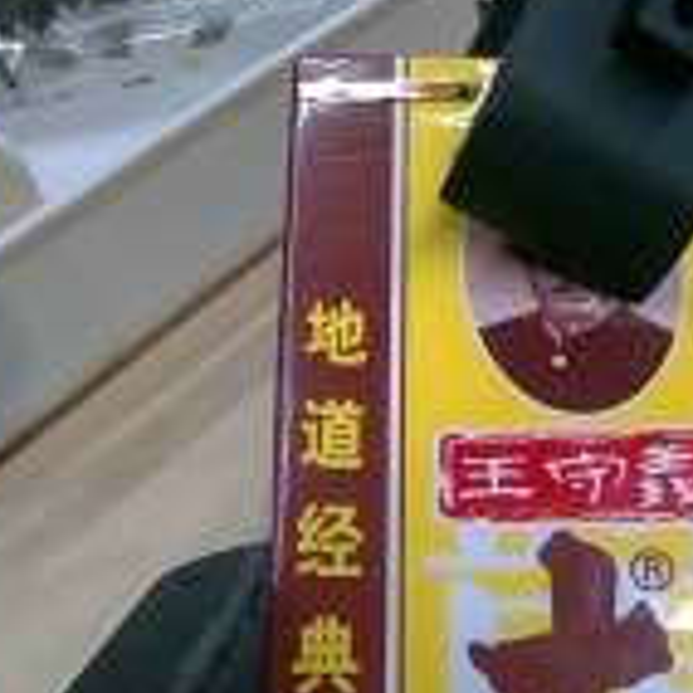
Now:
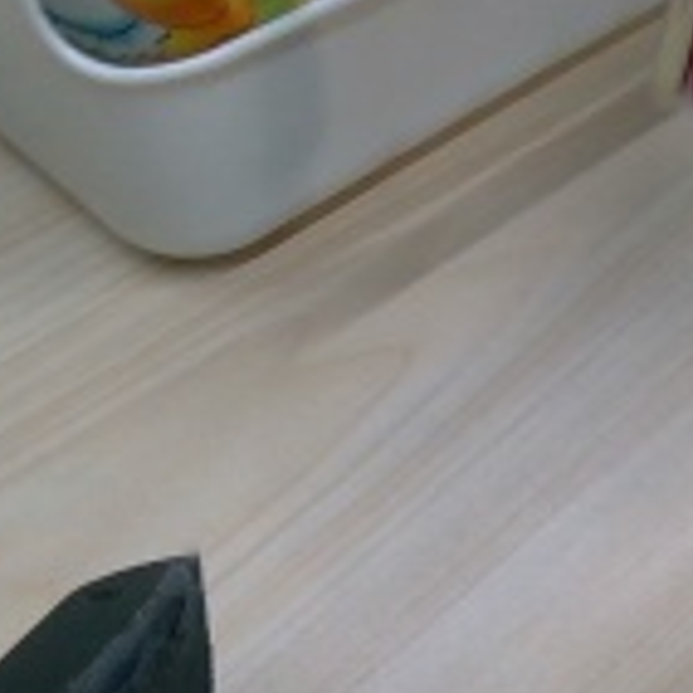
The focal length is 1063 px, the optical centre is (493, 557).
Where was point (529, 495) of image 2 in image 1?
out of view
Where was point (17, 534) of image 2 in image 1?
out of view
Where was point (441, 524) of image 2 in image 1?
out of view
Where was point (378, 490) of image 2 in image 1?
out of view
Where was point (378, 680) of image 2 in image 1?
out of view
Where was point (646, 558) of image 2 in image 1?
out of view
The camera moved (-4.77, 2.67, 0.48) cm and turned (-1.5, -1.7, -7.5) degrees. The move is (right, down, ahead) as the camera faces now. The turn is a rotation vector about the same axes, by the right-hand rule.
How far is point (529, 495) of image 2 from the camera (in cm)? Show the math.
Match in image 1: out of view, so can't triangulate
Estimated depth ≈ 19.5 cm
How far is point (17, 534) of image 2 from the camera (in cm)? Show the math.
Match in image 1: out of view, so can't triangulate
Estimated depth ≈ 18.9 cm
